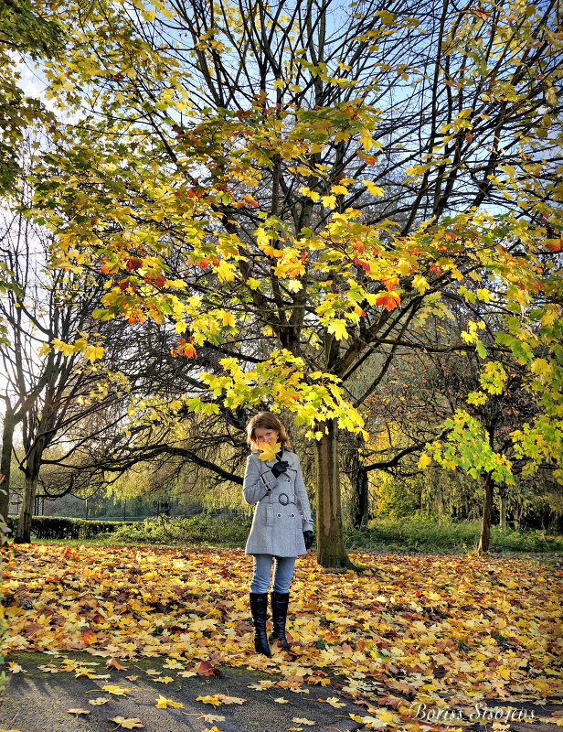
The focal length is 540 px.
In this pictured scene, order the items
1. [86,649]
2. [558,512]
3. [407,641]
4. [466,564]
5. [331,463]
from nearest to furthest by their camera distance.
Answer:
[86,649]
[407,641]
[331,463]
[466,564]
[558,512]

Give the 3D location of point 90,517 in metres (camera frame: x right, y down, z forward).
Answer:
(-14.79, 11.74, 41.59)

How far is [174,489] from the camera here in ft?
54.0

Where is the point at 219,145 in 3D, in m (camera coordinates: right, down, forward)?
(-0.51, -1.83, 4.45)

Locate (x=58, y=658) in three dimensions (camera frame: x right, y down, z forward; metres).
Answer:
(-1.44, 1.88, 3.46)

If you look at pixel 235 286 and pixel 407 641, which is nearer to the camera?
pixel 407 641

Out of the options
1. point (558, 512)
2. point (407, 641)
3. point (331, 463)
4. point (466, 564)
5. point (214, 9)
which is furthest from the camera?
point (558, 512)

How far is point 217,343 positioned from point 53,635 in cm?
303

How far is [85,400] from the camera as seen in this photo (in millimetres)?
11664

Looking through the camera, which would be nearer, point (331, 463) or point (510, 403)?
point (331, 463)

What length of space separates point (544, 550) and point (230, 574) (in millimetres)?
13004

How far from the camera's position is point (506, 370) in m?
10.7

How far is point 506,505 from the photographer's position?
61.2 feet

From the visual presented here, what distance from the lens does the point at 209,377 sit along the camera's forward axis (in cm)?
572

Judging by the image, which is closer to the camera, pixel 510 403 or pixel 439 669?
pixel 439 669

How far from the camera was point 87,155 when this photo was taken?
15.7ft

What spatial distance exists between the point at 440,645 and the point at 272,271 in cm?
410

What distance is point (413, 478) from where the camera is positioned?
17422 millimetres

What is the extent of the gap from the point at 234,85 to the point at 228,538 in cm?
1403

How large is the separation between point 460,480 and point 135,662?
14566 millimetres

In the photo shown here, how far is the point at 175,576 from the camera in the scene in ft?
21.7

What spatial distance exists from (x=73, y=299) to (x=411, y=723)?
386 inches

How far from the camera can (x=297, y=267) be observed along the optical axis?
4.77 meters
